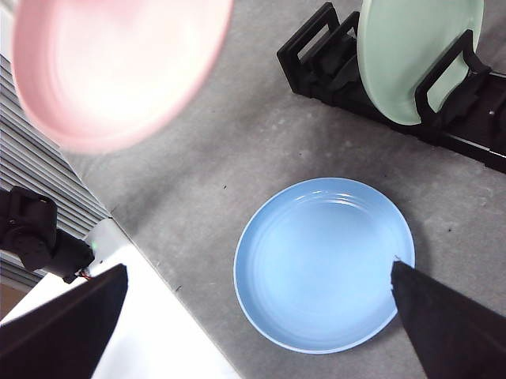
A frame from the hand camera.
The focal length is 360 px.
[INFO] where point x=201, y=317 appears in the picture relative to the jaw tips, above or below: Below.
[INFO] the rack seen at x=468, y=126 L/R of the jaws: Right.
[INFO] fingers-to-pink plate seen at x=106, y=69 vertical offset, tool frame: Up 57 mm.
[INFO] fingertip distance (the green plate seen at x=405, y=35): 362 mm.
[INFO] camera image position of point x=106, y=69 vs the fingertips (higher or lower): Higher.
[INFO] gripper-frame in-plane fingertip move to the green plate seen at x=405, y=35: Right 157 mm, then up 87 mm.
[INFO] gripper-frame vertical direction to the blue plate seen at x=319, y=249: Down.
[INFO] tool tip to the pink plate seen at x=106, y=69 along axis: 208 mm.
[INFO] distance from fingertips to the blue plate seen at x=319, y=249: 296 mm.
